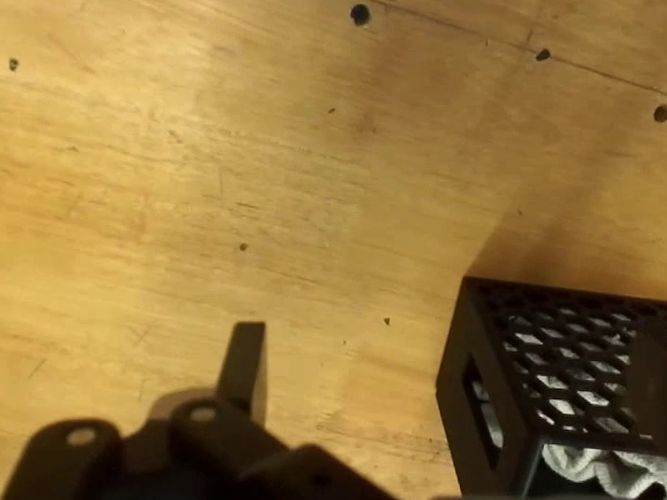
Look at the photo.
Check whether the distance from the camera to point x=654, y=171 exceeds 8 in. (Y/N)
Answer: Y
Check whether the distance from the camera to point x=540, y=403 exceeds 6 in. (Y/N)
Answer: Y
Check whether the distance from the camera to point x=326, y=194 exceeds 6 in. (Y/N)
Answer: Y
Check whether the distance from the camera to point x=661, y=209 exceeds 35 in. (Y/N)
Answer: N
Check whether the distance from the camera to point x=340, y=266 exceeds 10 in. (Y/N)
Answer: Y
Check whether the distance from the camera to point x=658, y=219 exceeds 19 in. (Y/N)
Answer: N
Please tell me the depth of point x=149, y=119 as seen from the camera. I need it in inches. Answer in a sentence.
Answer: I'd say 13.4 in.
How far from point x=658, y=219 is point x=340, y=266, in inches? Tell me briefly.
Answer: About 6.8 in, straight-line.
